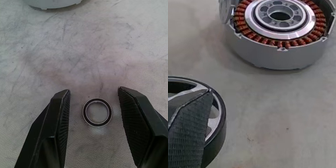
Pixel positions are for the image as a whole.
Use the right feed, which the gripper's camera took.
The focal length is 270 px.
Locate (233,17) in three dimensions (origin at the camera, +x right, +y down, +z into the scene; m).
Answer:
(-0.015, -0.054, 0.218)

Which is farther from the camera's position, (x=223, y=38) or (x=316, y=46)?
(x=223, y=38)

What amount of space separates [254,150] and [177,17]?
0.14 m

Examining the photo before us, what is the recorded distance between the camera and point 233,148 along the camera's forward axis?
16.9 cm

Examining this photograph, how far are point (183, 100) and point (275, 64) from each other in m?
0.12

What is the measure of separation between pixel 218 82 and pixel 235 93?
0.053 ft

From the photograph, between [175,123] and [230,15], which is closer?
[175,123]

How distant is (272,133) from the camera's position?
6.90 inches

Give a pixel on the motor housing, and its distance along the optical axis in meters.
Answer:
(280, 23), 0.211 meters

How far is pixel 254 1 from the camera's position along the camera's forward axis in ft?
0.75

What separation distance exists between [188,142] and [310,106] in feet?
0.40

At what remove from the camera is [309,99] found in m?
0.19

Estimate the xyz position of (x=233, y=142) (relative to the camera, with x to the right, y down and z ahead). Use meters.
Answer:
(-0.011, 0.037, 0.171)

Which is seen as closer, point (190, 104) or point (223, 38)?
point (190, 104)

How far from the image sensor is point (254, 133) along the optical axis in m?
0.17

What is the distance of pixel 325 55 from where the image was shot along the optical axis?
220 mm

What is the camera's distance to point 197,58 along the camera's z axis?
215mm

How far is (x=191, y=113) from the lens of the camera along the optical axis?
0.287ft
